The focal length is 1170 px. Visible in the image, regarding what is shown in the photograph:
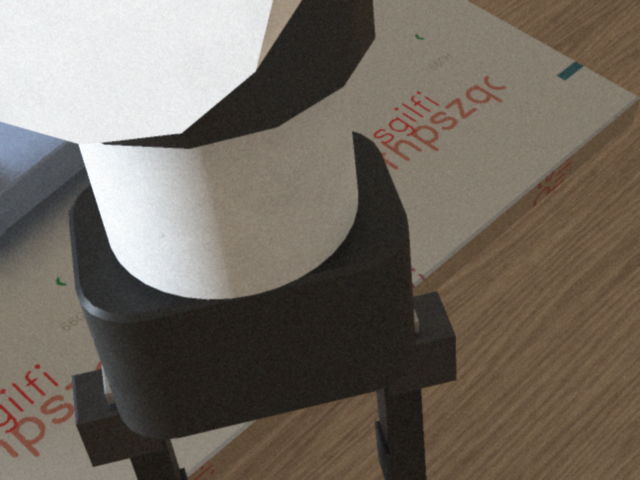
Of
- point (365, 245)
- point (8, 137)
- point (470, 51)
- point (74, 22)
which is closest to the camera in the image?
point (74, 22)

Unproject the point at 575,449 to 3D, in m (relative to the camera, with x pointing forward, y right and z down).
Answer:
(1.657, 0.363, 0.298)

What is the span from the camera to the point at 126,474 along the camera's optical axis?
2.270 feet

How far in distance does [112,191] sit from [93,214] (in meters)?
0.046

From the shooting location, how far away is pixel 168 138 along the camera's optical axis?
240mm

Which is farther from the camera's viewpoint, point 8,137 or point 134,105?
point 8,137

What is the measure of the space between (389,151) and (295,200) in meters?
0.611

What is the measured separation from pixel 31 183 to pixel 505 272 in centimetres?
117.1

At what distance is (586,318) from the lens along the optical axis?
1.813m

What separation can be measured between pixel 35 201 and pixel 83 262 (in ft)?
1.796

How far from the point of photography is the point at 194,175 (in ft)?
0.845

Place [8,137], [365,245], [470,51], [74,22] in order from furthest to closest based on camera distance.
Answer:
[470,51] > [8,137] > [365,245] > [74,22]

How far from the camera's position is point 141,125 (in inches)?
8.35

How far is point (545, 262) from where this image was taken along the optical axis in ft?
6.195

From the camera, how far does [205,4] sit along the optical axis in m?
0.185

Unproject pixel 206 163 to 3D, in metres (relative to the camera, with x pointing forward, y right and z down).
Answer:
(0.255, -0.025, -0.017)

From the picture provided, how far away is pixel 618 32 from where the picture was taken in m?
2.285

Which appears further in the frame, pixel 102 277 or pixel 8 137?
pixel 8 137

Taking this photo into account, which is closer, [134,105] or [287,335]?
[134,105]

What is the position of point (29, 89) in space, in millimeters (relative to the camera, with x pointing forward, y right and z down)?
(217, -54, -28)

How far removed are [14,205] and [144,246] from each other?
1.842ft

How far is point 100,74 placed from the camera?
0.206 meters

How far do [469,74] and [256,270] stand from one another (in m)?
0.686
